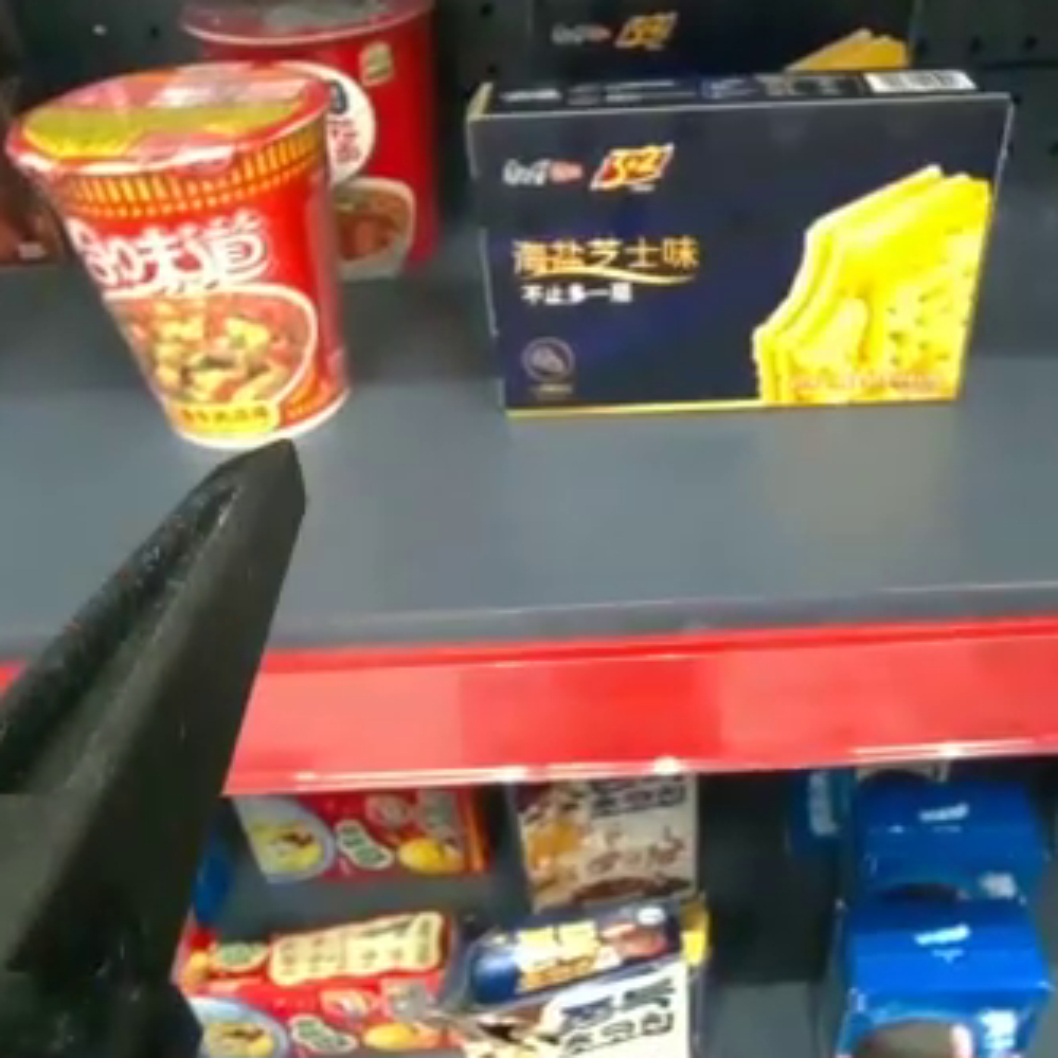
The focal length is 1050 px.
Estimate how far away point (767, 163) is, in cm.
31.0
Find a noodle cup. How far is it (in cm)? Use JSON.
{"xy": [195, 249], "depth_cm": 30.1}
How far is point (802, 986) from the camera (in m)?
0.60
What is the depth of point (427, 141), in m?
0.43
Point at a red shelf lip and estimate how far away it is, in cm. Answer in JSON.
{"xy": [659, 703], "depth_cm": 28.7}
